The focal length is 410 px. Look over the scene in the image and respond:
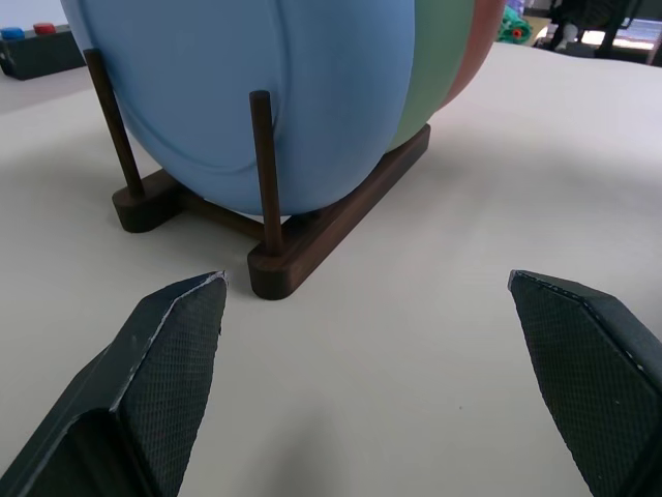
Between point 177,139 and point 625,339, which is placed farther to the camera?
point 177,139

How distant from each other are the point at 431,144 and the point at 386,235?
143 millimetres

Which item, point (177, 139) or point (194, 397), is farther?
point (177, 139)

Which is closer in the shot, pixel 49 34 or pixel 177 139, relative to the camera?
pixel 177 139

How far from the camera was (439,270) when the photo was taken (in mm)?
235

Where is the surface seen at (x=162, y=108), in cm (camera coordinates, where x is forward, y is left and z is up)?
(19.8, 8.2, 7.0)

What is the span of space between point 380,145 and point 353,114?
0.025m

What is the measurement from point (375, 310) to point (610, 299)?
14.2cm

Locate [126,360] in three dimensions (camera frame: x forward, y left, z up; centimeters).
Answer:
(6.2, 3.1, -1.7)

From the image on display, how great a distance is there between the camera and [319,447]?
0.485ft

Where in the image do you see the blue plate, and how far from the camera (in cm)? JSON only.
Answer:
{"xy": [207, 72], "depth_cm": 17.0}

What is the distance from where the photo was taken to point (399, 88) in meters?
0.159

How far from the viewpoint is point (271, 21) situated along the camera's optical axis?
0.141 metres

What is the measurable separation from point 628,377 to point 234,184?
182 mm

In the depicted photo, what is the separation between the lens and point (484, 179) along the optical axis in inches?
12.46

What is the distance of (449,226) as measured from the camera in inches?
10.58

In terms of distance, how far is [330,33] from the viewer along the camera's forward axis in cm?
13.8

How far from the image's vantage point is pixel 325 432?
0.500 ft
